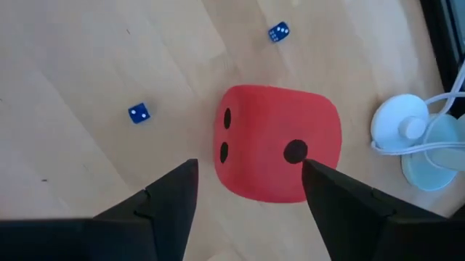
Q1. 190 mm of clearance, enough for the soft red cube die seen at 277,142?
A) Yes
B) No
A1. A) Yes

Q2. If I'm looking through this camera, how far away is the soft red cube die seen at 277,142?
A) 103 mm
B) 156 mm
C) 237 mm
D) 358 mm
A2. B) 156 mm

